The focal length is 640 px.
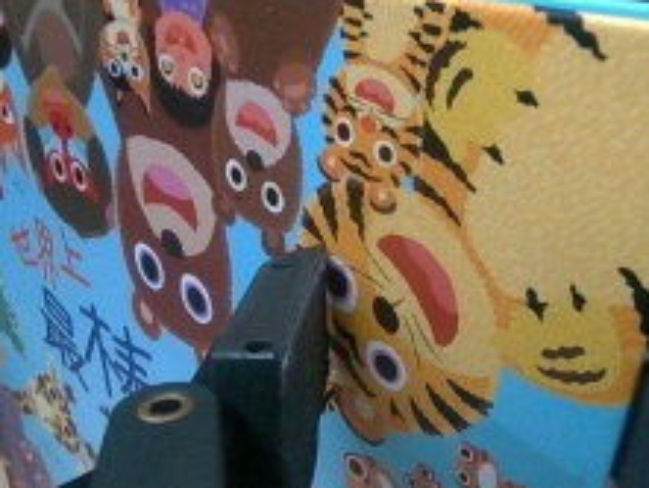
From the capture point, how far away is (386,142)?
86 millimetres

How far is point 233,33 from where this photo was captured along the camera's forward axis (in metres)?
0.101

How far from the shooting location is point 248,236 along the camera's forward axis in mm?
116

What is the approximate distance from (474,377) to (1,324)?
8.87 inches

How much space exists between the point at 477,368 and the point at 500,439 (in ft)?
0.035

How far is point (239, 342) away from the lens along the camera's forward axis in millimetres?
76

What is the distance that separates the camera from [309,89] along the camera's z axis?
0.093 metres

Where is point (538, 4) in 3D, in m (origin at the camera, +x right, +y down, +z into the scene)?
(0.023, -0.025, 0.067)

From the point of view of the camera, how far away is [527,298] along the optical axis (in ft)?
0.251

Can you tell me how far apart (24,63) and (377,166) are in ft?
0.427

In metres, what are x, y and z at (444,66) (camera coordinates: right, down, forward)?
(0.015, -0.021, 0.076)

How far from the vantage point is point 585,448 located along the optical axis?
0.250 ft

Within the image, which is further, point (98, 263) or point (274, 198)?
point (98, 263)

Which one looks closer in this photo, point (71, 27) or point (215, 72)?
point (215, 72)

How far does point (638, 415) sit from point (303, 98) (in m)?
0.062

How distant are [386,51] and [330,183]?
2.2 cm

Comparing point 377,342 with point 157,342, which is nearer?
point 377,342

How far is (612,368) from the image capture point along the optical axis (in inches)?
2.80

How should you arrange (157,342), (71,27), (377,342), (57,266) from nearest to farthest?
(377,342) < (71,27) < (157,342) < (57,266)

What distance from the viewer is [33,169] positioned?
0.194 meters

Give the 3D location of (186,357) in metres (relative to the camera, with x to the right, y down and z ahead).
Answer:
(-0.034, 0.028, 0.161)

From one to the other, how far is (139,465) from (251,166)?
58 millimetres

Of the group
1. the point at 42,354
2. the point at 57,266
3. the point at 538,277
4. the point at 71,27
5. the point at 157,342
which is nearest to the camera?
the point at 538,277
